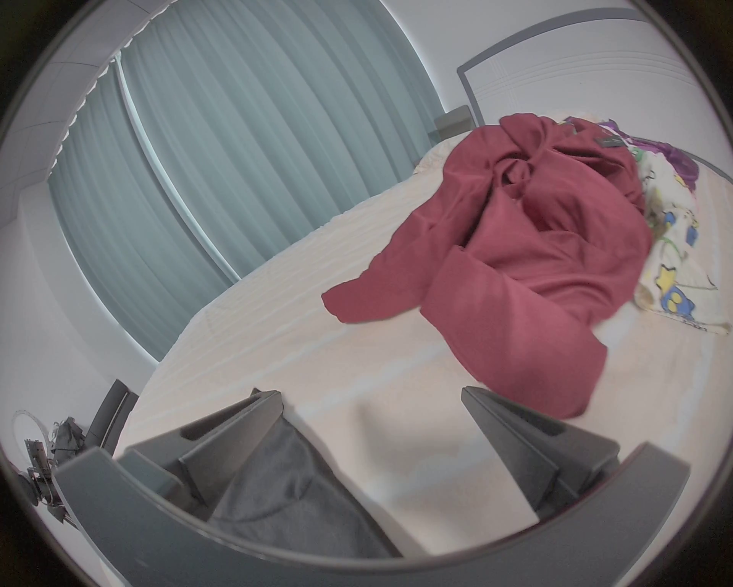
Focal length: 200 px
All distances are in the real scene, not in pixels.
**Measure pixel (509, 237) to pixel (260, 311), straight line.**
roughly 43.9 centimeters

**Measure pixel (448, 409) to pixel (199, 232), straight line.**
roughly 156.4 centimeters

**Measure pixel (457, 406) to pixel (462, 229), straight line.**
roughly 12.5 centimeters

**distance from camera to pixel (199, 232)?**
roughly 104.1 centimeters

**i need the depth for pixel (298, 281)**
roughly 42.0 centimeters

